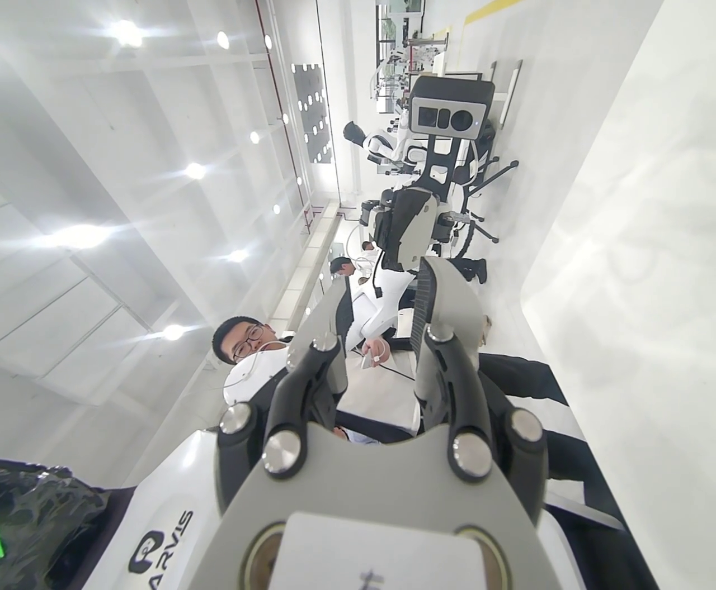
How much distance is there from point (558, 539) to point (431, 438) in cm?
49.2

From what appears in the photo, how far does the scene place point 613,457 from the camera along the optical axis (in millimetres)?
314

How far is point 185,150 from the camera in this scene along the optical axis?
3816mm

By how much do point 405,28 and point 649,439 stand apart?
6.845 m

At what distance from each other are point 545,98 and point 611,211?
188.7cm

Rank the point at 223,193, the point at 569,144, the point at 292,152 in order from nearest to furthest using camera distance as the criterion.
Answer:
the point at 569,144
the point at 223,193
the point at 292,152

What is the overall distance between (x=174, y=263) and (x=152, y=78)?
8.233ft

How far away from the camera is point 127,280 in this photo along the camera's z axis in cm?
326.3

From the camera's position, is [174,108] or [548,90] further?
[174,108]

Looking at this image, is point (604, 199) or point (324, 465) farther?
point (604, 199)

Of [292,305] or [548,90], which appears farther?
[292,305]

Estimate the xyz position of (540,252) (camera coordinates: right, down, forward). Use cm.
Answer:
(32.1, -4.6, 49.4)

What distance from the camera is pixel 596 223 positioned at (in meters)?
0.364

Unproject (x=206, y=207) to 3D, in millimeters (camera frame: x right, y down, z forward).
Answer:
(-2912, -1152, 4177)

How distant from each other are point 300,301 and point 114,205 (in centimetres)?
321.6

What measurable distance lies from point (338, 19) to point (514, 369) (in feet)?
23.168

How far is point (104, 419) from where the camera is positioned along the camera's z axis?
10.092 ft

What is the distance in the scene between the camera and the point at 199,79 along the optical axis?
3955 mm

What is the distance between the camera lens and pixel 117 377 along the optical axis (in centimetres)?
320.3

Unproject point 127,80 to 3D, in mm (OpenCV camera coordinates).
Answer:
(-3153, -2451, 3103)

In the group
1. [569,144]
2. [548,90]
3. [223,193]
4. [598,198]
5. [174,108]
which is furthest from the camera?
[223,193]

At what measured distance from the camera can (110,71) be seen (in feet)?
9.621

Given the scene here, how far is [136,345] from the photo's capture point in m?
3.385
